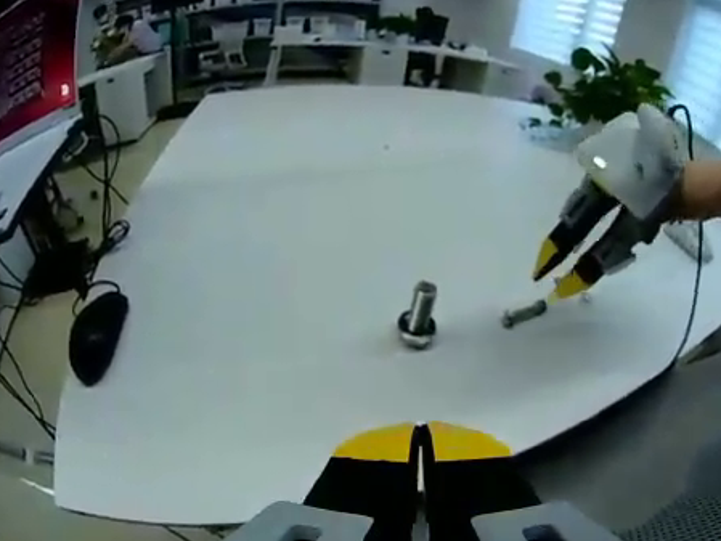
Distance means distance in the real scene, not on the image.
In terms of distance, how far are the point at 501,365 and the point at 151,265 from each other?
43.7 cm

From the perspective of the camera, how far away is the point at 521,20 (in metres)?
3.094

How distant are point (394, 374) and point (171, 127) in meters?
4.029

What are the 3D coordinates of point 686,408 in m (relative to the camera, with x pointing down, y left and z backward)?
(0.175, -0.391, -0.244)

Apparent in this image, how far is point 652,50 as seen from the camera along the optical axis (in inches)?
58.80

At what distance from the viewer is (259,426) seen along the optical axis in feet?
0.843

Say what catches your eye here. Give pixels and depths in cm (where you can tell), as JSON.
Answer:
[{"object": "potted plant", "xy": [611, 87], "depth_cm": 66.7}, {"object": "white table", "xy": [281, 203], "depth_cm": 49.7}, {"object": "black mouse", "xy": [97, 334]}, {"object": "bolt", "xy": [524, 312], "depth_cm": 34.9}, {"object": "threaded stud", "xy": [419, 312], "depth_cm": 29.7}]

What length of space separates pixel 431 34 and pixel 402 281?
401.4 centimetres

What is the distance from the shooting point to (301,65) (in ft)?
14.498

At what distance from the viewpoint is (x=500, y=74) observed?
10.516 ft

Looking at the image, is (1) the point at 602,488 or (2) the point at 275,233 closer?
(1) the point at 602,488

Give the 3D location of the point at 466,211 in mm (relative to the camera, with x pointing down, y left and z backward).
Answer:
(-94, -164, -508)

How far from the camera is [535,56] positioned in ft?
9.964

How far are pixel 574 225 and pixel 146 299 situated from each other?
1.532 ft

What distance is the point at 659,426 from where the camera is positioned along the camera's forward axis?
0.237 m

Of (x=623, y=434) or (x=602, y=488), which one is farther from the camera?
(x=623, y=434)

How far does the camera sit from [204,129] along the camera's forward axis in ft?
2.431

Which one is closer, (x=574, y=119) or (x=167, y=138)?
(x=574, y=119)
